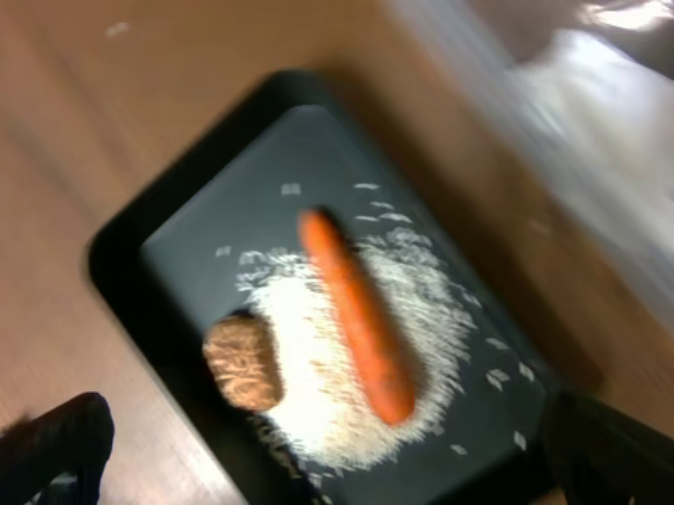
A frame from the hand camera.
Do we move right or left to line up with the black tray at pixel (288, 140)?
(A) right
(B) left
(B)
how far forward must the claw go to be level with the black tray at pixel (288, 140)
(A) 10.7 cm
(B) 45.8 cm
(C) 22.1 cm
(C)
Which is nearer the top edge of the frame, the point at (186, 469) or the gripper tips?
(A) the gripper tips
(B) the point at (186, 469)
(A)
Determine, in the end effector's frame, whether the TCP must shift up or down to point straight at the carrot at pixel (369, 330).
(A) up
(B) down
(B)
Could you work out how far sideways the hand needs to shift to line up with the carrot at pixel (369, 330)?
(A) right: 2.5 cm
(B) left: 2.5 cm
(A)
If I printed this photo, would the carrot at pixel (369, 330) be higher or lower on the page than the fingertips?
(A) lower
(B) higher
(B)
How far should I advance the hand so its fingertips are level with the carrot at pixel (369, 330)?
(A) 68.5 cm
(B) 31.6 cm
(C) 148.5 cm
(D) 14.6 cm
(D)
